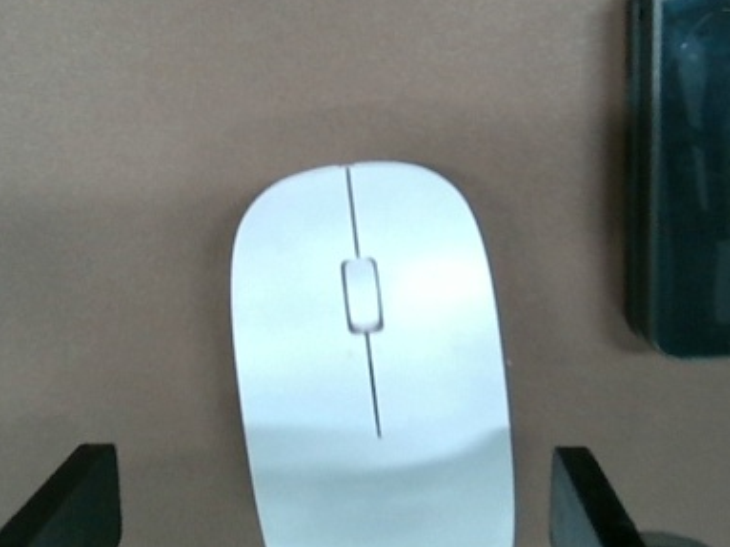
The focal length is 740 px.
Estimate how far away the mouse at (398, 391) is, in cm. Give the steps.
True span ≈ 5.4 cm
Opposite edges: (241, 408), (503, 380)
Apparent span = sqrt((503 - 241)^2 + (408 - 380)^2) = 263 px
Depth = focal length * true span / apparent span = 740 * 5.4 / 263 = 15.2 cm
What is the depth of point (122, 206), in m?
0.168
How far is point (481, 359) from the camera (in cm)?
15.2
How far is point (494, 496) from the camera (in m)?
0.157
